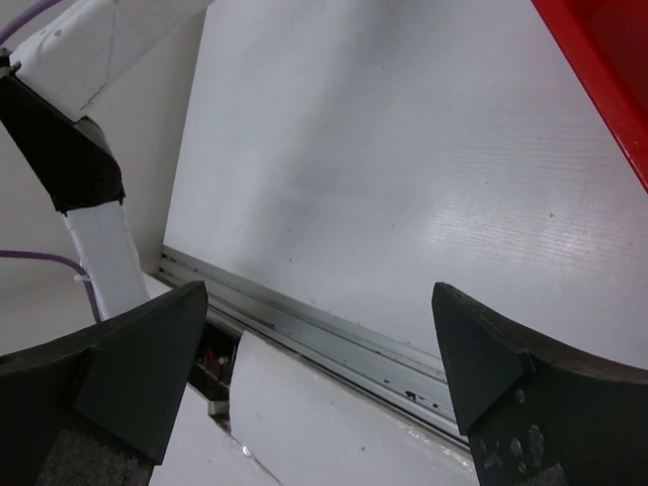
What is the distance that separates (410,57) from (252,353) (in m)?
0.405

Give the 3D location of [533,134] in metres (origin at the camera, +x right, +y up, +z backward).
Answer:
(0.158, 0.084, -0.311)

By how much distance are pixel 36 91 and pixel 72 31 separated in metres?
0.053

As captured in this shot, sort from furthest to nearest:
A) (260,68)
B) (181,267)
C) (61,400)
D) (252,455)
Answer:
1. (181,267)
2. (260,68)
3. (252,455)
4. (61,400)

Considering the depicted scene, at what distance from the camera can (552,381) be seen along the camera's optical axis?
0.222ft

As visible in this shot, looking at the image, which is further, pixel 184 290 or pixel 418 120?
pixel 418 120

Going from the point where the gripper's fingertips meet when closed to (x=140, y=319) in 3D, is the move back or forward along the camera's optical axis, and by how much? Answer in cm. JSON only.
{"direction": "back", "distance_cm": 4.8}

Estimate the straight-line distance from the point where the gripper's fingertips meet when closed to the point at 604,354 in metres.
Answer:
0.226

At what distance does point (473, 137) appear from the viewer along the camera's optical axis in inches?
13.62

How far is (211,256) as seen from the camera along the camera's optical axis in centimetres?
65.2

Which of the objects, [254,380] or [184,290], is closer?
[184,290]

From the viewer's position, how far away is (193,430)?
2.045 feet

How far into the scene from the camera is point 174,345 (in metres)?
0.120

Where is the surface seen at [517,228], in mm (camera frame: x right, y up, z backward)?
(145, 9, -311)

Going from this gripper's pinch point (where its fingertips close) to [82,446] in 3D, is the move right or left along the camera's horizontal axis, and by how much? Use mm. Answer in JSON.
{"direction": "left", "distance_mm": 43}

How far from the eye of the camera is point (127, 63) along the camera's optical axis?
33.2 centimetres

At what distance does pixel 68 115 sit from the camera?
1.058 feet

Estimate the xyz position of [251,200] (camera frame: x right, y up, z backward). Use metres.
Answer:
(-0.119, 0.057, -0.582)

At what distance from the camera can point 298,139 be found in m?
0.520

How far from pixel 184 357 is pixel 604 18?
13.85 inches

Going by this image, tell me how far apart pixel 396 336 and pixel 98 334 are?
0.320 meters

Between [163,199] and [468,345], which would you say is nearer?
[468,345]

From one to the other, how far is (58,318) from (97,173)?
0.533m

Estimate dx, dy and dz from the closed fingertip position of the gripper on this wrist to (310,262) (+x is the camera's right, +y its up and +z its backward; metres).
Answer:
(-0.021, -0.008, -0.329)

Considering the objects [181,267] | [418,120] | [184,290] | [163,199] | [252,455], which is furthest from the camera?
[163,199]

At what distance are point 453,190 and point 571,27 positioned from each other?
15.2cm

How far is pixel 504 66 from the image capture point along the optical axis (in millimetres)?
333
